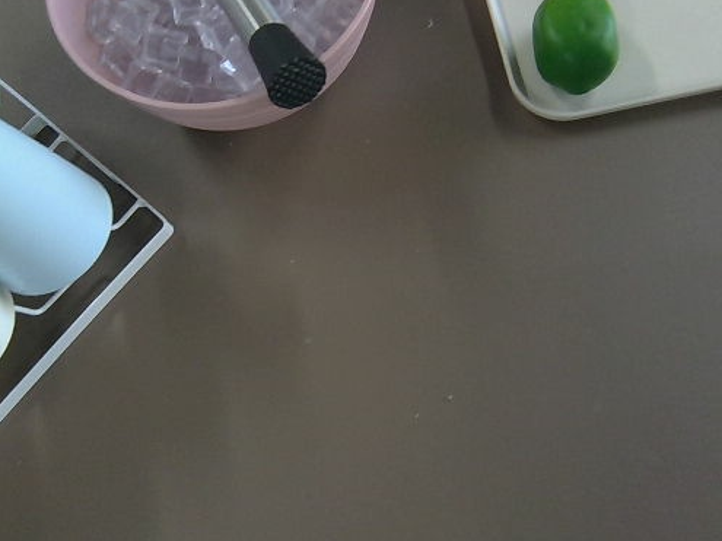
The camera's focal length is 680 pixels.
Input: How far does the camera sit from the surface at column 423, row 497?
Output: Estimated at 39.4 cm.
Input: The surface at column 487, row 299 and the surface at column 711, row 423: distance?
Output: Best guess: 14.0 cm.
Input: Quick one: depth of the surface at column 588, row 339?
Output: 40.9 cm, roughly.
Input: What is the distance between the camera and the surface at column 382, row 448?
Output: Roughly 40.2 cm from the viewpoint.
Input: I want to know how far the surface at column 711, row 423 is from the camera.
Output: I'd estimate 39.3 cm.
Input: Could you estimate how far the surface at column 487, row 299 is from the camera?
Output: 41.9 cm or so.
Input: Need depth of the surface at column 336, row 89 from the camera.
Output: The depth is 46.2 cm.
